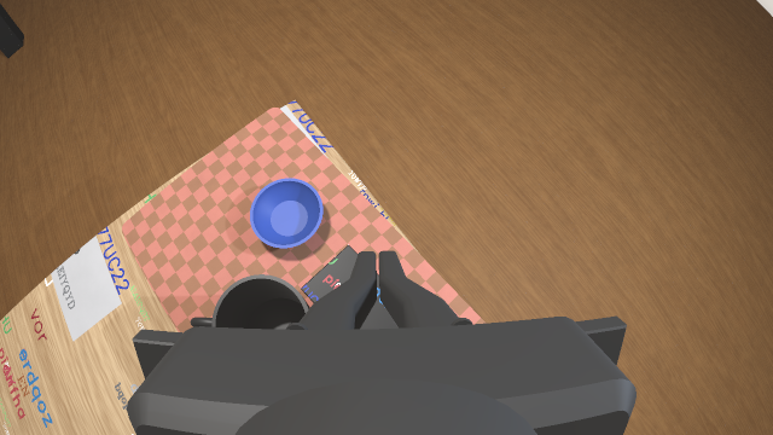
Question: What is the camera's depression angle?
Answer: About 69 deg.

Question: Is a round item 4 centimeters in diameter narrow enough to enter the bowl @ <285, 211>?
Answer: Yes.

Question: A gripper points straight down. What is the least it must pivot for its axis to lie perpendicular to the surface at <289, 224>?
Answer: About 0 deg.

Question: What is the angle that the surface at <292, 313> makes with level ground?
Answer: About 0 deg.

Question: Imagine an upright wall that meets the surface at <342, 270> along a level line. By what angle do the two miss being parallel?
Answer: About 90 deg.

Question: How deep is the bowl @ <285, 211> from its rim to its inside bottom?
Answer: About 2 centimeters.

